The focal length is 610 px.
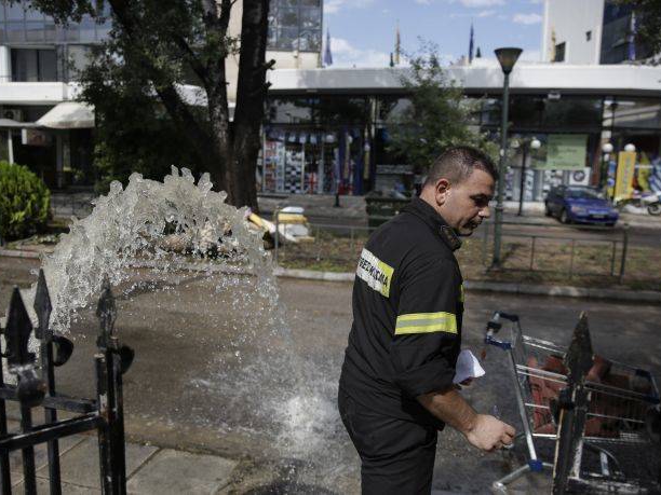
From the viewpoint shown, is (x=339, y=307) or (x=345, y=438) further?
(x=339, y=307)

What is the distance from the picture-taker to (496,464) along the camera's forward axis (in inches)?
180

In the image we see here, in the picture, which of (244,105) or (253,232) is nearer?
(253,232)

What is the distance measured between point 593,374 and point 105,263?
170 inches

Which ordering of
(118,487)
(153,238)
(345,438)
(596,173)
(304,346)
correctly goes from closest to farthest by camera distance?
(118,487) < (345,438) < (304,346) < (153,238) < (596,173)

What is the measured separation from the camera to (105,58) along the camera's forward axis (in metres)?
14.5

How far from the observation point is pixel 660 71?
78.6 ft

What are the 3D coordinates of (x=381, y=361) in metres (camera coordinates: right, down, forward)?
(0.21, 0.47, 2.54)

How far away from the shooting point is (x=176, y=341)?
725 centimetres

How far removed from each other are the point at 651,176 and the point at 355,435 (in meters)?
28.3

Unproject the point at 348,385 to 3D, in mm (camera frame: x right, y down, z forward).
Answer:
(78, 610, 2709)

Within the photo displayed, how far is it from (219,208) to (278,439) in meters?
2.45

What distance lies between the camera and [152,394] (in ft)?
18.5

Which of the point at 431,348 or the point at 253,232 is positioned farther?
the point at 253,232

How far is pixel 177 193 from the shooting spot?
18.9 feet

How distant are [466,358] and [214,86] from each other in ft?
37.5

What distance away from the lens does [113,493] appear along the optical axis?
6.83 feet

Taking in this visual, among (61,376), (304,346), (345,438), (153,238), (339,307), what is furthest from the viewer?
(153,238)

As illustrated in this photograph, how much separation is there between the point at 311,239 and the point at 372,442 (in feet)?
39.4

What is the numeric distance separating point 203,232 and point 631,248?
1063 cm

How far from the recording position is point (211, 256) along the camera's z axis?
40.3 feet

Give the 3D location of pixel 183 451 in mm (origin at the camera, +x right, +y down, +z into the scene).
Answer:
(-1083, 1499, 4470)

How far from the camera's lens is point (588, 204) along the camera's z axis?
2185 centimetres
